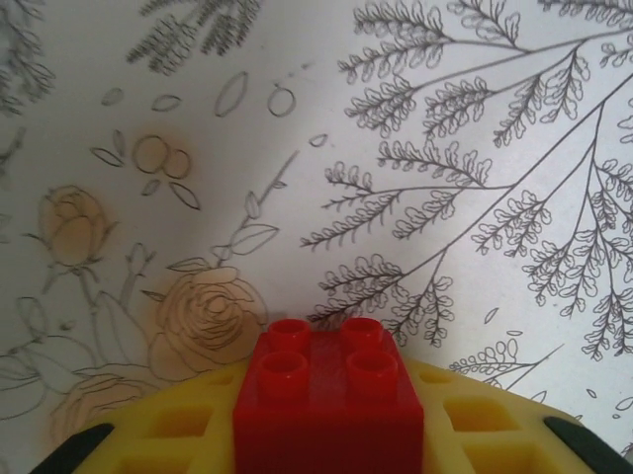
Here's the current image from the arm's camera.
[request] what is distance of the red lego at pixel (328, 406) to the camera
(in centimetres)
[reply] About 6.4 centimetres.
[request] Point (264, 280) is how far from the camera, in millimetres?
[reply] Around 93 millimetres.
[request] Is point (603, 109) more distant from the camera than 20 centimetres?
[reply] No.
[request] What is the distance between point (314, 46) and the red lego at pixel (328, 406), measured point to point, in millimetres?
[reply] It comes to 73 millimetres.
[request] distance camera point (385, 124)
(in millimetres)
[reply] Maybe 87 millimetres.
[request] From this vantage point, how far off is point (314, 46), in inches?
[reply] Estimated at 3.3 inches.
